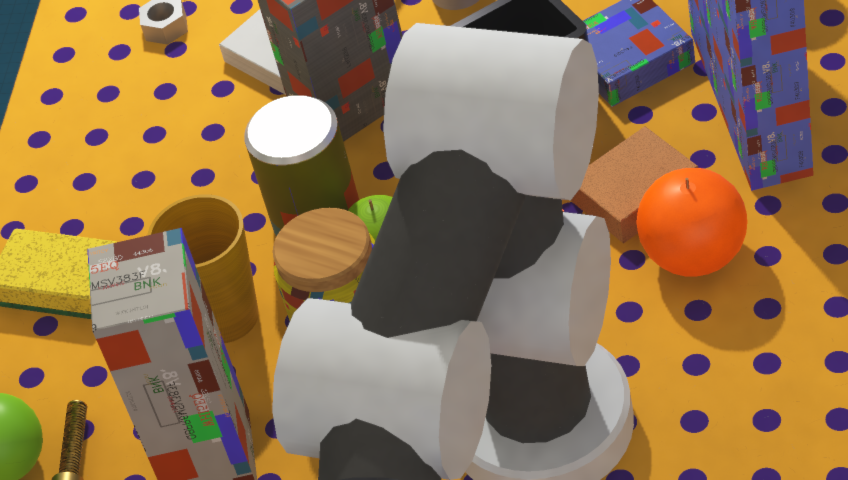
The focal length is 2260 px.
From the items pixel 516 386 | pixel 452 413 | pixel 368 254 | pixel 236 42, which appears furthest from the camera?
pixel 236 42

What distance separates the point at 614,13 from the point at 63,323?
1.724ft

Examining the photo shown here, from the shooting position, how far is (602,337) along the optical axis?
1713 mm

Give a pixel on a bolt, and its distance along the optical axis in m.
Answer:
[72, 441], 1.707 m

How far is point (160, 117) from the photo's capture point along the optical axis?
1.952 metres

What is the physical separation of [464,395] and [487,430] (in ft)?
0.654

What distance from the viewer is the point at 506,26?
1.866 meters

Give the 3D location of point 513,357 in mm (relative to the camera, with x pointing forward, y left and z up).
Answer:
(1542, -61, -80)

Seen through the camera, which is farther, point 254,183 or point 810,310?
point 254,183

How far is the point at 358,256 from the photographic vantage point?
1.664m

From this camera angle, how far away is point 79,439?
1710mm

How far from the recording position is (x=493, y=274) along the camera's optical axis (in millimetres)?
1449

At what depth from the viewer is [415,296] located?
1417 mm

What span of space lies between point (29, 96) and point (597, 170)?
53.3 cm

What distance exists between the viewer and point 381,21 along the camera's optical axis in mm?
1844

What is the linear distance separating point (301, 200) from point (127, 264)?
249 mm

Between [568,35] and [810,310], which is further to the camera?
[568,35]

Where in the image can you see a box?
[170,359]

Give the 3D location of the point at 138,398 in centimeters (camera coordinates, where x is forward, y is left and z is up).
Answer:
(157.5, 19.9, -11.0)
